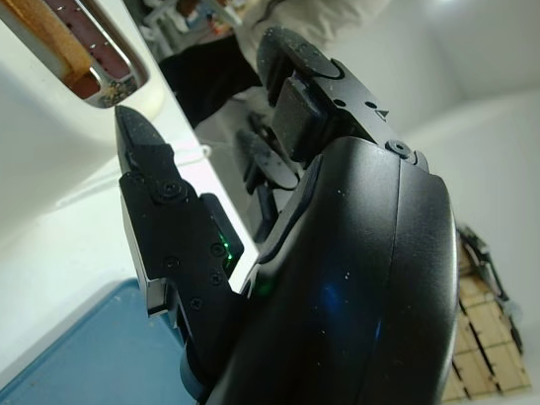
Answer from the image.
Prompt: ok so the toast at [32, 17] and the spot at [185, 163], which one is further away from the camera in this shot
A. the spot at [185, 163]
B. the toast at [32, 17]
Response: A

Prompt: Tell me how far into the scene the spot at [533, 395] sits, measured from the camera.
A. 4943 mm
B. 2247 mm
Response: B

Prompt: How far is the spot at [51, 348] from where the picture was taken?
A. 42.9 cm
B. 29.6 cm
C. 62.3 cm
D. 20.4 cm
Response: D

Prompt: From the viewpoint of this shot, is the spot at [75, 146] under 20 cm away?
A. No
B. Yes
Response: B

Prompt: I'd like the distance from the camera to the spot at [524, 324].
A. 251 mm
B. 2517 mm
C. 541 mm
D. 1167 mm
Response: B

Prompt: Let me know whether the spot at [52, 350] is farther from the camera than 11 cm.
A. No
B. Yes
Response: B

